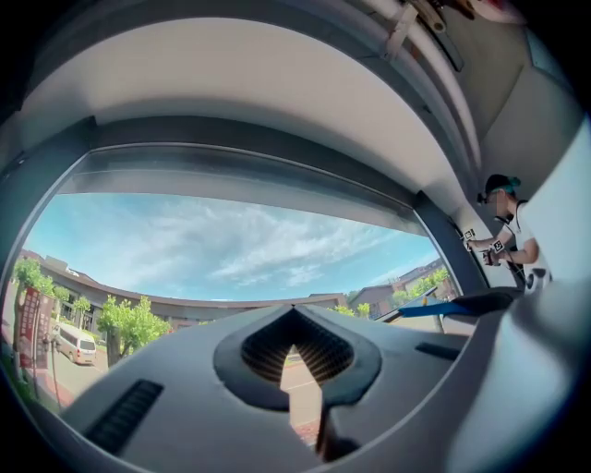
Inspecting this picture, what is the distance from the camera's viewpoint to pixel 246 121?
0.326 metres

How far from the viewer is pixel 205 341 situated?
0.175 feet

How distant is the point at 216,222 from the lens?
1.550ft

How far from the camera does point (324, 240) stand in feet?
1.988

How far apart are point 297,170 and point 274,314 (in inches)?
17.74

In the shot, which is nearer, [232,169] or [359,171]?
[232,169]

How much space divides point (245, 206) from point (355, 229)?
51.1 centimetres

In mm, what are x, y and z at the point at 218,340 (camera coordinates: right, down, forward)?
(-37, 52, 56)

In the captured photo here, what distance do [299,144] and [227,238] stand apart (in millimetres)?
408

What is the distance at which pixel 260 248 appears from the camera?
0.525 metres

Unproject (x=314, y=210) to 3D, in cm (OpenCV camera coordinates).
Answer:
(9.3, -11.8, 57.8)

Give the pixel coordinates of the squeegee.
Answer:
(442, 307)

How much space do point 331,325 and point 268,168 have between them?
18.05 inches

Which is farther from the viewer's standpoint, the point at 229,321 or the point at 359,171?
the point at 359,171

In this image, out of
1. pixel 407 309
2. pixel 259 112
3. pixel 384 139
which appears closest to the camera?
pixel 407 309

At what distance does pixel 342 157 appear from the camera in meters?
0.452

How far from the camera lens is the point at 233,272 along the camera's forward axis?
1.606ft

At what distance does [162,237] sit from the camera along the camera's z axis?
1.338 ft
